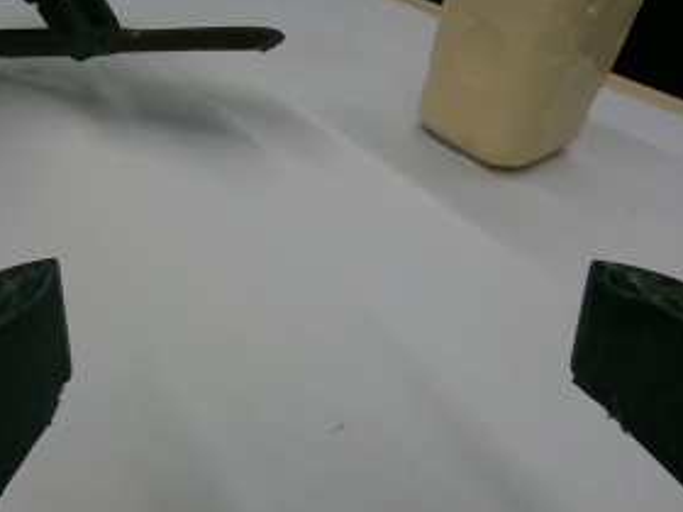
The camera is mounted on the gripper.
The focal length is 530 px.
What's the distance from my viewpoint to the spot at (164, 57)?
Answer: 41.3 centimetres
Is the comb at (162, 40) or the spot at (79, 206) the nearer one?
Answer: The spot at (79, 206)
need distance the spot at (550, 149) to the comb at (162, 40)
Answer: 24.5 centimetres
Next: the spot at (613, 491) or the spot at (110, 293), which is closer to the camera?
Answer: The spot at (613, 491)
Estimate the camera's range to the spot at (550, 149).
Answer: 33.8 centimetres
depth of the spot at (506, 313)
Answer: 23.9 centimetres
How far does the spot at (406, 276) lie from the point of view of this shot?
Answer: 24.8 centimetres
